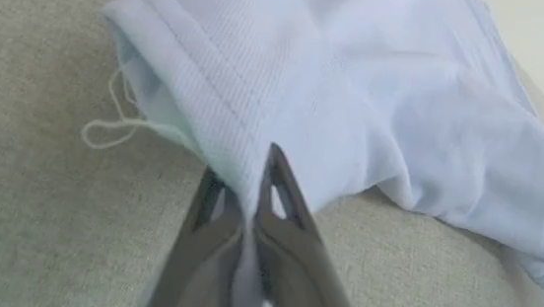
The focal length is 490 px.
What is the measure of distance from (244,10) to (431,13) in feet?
0.769

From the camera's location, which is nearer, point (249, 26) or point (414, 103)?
point (249, 26)

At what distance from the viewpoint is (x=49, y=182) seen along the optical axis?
0.500 feet

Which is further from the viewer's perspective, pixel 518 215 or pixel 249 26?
pixel 518 215

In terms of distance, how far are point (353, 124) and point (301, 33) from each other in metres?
0.053

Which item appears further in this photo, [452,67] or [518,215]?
[518,215]

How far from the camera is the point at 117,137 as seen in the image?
171mm

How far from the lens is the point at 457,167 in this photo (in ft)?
0.973

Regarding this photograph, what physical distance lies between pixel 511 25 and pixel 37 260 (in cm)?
153.3

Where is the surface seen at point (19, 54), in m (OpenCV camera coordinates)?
(-0.084, -0.033, 0.151)

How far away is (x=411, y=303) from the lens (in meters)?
0.282

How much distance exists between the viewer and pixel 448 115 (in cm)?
28.9

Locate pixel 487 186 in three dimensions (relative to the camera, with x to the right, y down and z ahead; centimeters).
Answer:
(14.0, 2.0, 32.7)

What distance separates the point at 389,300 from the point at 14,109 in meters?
0.211

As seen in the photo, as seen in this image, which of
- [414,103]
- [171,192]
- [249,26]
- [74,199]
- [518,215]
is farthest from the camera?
[518,215]

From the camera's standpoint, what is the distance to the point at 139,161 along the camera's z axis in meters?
0.175

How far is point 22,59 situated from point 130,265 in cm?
7.9

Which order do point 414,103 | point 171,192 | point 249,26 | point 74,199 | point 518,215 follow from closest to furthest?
1. point 249,26
2. point 74,199
3. point 171,192
4. point 414,103
5. point 518,215

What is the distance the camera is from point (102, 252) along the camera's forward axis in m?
0.162

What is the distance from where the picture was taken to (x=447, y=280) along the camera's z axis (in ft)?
1.031

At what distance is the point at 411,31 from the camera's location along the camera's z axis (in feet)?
1.004

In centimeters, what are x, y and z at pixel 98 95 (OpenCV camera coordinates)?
(-6.3, -2.1, 16.9)

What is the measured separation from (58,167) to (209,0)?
0.250ft
